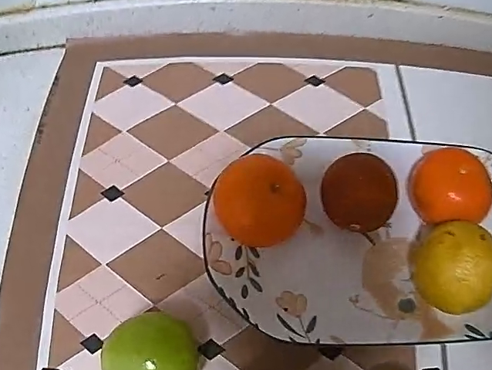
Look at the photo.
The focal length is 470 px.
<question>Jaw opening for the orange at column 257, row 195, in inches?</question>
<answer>2.3 inches</answer>
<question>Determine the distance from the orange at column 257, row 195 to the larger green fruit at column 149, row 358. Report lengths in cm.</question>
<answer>12.2 centimetres</answer>
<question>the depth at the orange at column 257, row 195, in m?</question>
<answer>0.302 metres</answer>
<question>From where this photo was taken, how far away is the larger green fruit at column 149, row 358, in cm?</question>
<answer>27.1 centimetres</answer>
